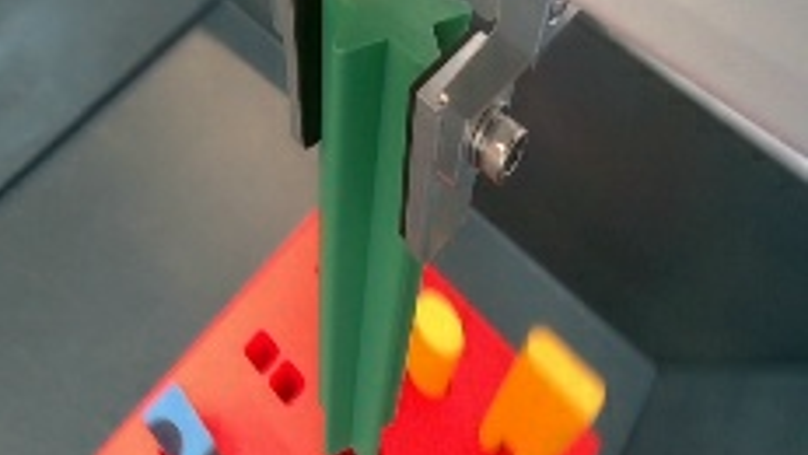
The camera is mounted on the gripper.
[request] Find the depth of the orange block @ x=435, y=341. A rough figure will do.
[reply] approx. 32 cm
